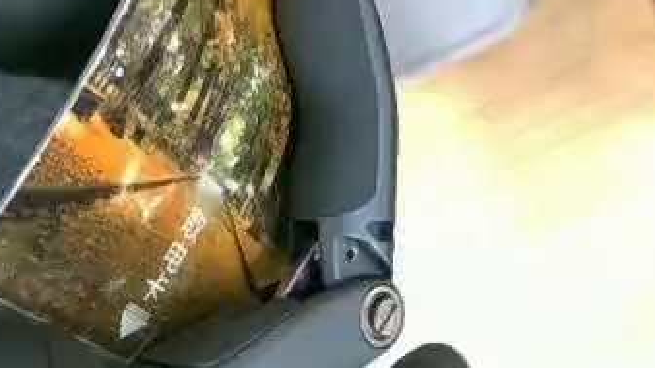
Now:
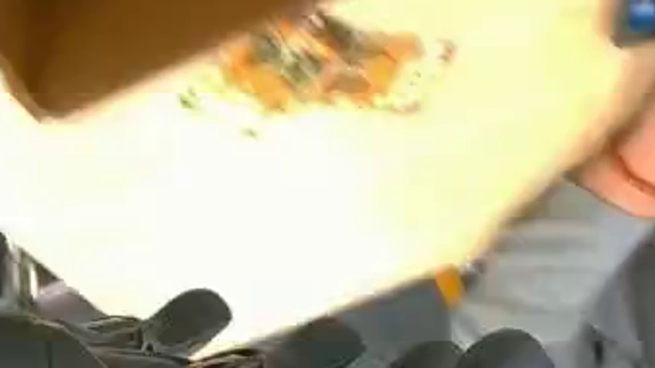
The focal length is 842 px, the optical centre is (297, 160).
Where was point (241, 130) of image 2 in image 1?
out of view
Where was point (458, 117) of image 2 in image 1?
out of view
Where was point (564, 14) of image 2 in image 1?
out of view
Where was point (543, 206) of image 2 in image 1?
out of view
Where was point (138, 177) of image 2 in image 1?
out of view
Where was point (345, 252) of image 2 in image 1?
out of view
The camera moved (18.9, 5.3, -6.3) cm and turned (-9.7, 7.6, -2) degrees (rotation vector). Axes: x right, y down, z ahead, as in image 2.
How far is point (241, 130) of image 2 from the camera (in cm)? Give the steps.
Same point in image 1: out of view, so can't triangulate
Depth by eye: about 45.6 cm
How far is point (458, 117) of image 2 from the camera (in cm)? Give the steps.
Same point in image 1: out of view, so can't triangulate
Depth by eye: about 48.4 cm
